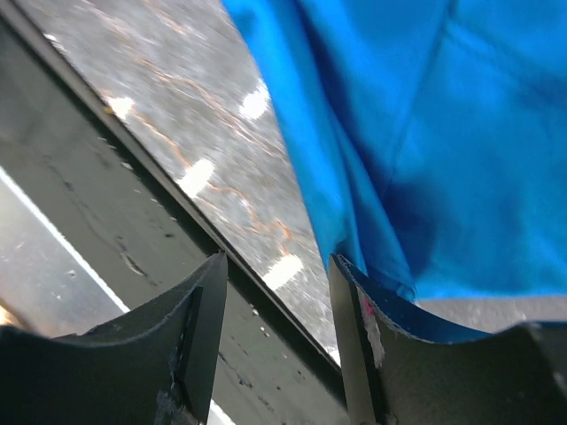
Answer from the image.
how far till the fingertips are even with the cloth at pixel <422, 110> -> around 0.05 metres
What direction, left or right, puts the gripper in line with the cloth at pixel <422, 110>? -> right
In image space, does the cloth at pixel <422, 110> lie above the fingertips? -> yes
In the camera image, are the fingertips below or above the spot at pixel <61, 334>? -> above
